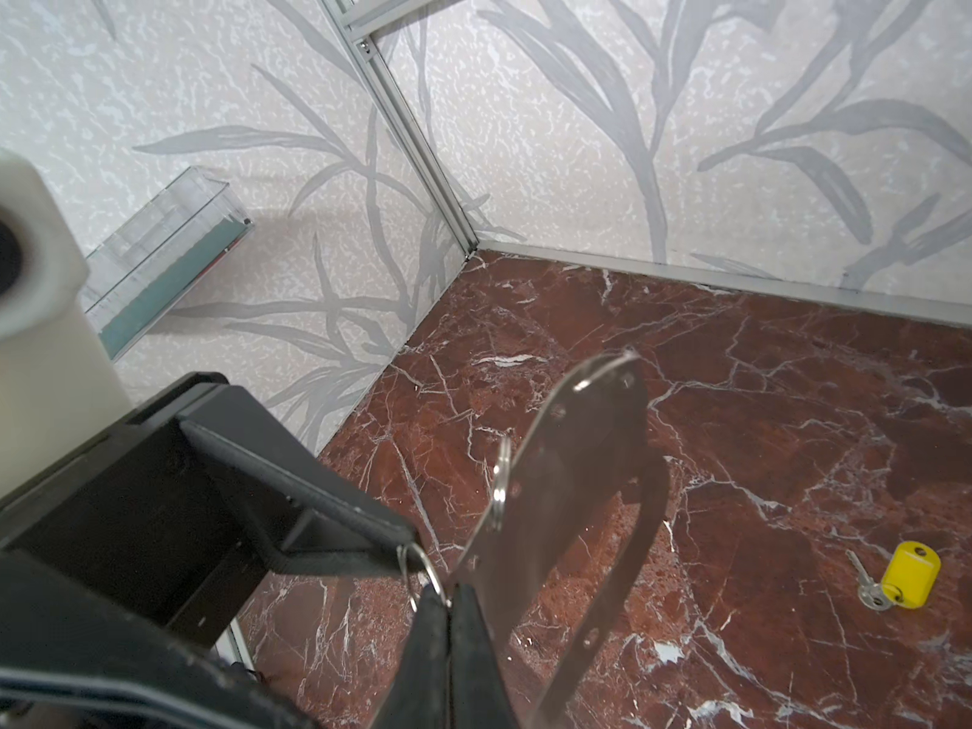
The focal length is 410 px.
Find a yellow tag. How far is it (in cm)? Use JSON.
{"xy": [913, 568], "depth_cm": 30.1}
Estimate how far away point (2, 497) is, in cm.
10.2
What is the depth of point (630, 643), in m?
0.362
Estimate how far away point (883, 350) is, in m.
0.386
